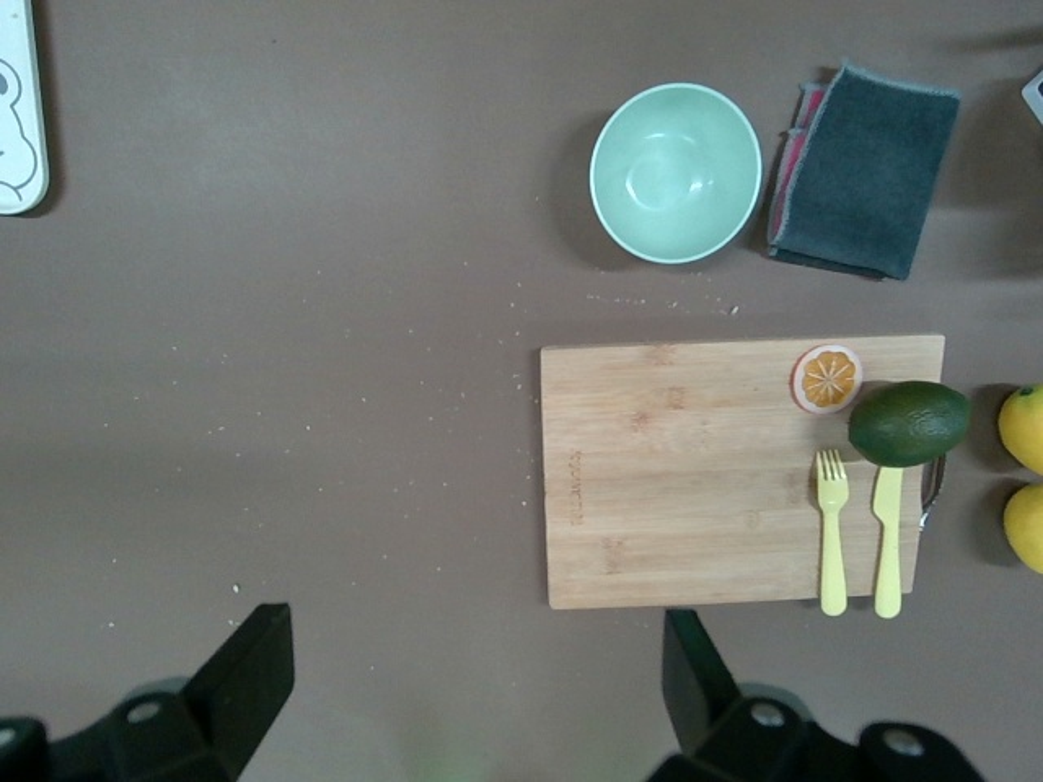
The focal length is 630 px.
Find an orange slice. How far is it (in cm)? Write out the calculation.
Pixel: (827, 373)
Endpoints: (792, 378), (861, 378)
Apparent size = 861 - 792 = 69 px
True size ~ 5.6 cm
Distance = focal length * true size / apparent size = 630 * 5.6 / 69 = 51.1 cm
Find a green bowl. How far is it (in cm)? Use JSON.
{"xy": [675, 163], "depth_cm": 47.5}
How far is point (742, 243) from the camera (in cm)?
50.2
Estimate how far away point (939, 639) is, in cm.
59.3
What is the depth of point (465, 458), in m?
0.546
